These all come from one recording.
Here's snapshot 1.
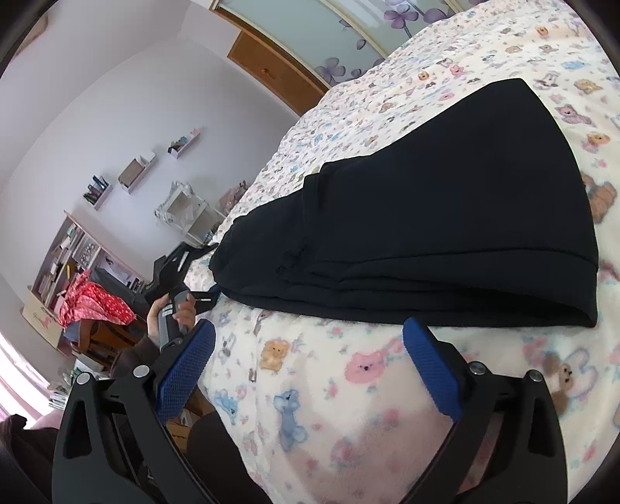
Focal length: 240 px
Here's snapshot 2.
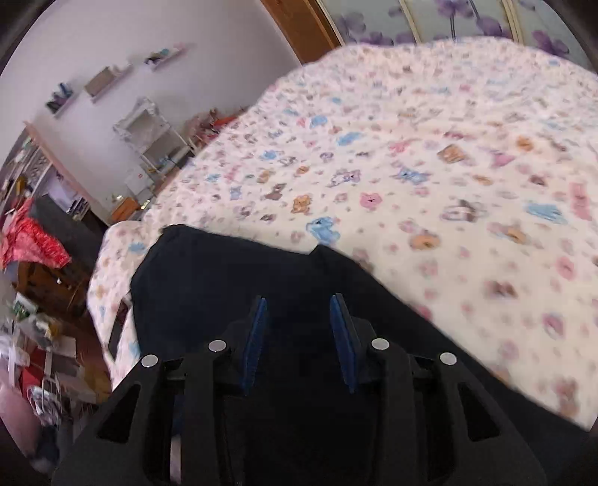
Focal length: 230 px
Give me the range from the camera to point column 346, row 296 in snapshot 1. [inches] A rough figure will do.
7 inches.
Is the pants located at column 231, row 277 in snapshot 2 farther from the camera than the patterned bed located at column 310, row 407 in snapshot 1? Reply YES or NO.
YES.
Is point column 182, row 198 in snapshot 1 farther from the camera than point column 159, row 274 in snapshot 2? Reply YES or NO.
YES.
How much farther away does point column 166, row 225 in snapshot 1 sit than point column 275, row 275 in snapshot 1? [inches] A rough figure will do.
72 inches.
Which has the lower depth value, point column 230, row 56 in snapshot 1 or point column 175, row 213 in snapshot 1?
Point column 175, row 213 in snapshot 1.
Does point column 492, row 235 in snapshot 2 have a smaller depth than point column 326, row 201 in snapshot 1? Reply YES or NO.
YES.
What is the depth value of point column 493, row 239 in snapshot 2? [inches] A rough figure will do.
6 inches.
